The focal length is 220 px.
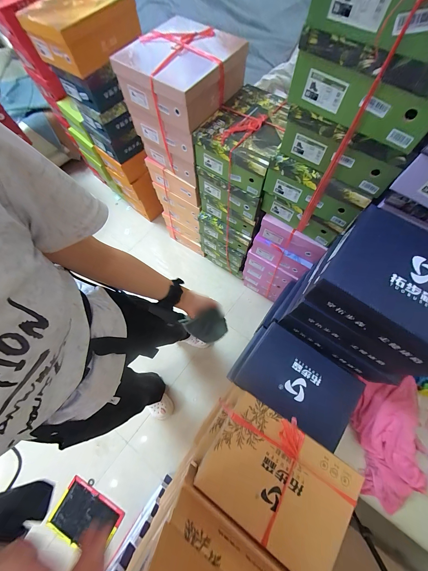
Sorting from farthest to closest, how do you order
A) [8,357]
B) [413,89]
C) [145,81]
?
[145,81]
[413,89]
[8,357]

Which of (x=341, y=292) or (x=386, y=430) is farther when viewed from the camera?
(x=386, y=430)

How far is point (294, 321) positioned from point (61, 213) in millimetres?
603

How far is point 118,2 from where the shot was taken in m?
0.737

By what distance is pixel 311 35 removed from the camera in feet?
1.260

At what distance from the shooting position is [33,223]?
19.9cm

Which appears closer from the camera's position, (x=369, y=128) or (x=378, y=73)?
(x=378, y=73)

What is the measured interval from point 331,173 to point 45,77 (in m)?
1.412

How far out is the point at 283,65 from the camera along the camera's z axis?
1037 mm

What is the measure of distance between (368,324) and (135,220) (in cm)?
170.6

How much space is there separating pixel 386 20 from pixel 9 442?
0.720 m

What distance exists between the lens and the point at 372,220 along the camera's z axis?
1.627 feet

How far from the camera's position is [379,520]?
3.413 feet

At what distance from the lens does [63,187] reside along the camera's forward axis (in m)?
0.213

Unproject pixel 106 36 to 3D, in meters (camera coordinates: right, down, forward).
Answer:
(-0.366, -0.849, 0.758)

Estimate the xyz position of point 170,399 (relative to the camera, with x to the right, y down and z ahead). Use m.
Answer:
(-0.231, 0.601, 1.162)

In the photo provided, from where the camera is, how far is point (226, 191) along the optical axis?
83.1cm

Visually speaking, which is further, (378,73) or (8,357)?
(378,73)

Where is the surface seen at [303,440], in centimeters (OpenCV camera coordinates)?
(20.8, 35.9, 51.4)

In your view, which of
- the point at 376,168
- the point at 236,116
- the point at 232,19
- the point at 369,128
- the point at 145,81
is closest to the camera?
the point at 369,128

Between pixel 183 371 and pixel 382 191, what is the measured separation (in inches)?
45.46

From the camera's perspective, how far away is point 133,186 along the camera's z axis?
4.152ft

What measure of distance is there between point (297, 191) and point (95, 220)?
0.566m
